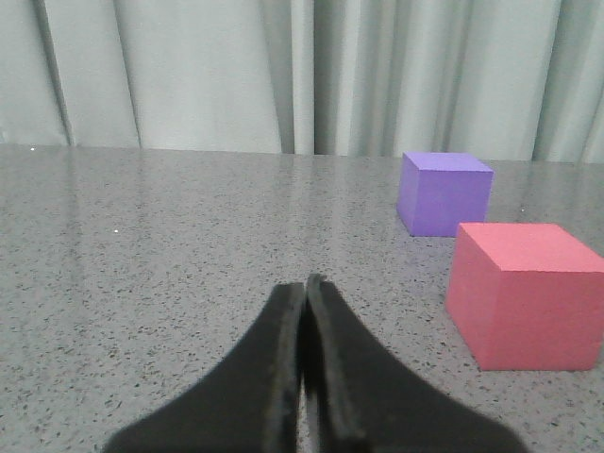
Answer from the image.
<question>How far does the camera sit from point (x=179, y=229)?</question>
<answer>around 0.40 m</answer>
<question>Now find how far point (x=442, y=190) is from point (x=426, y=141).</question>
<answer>around 0.28 m</answer>
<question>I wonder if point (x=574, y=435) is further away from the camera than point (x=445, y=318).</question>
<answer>no</answer>
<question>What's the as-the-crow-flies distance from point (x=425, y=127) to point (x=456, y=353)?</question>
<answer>around 0.44 m</answer>
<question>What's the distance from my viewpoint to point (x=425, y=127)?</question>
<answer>around 0.64 m</answer>
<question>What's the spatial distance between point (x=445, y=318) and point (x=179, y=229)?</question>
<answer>around 0.23 m</answer>
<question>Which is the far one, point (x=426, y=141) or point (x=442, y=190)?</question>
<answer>point (x=426, y=141)</answer>
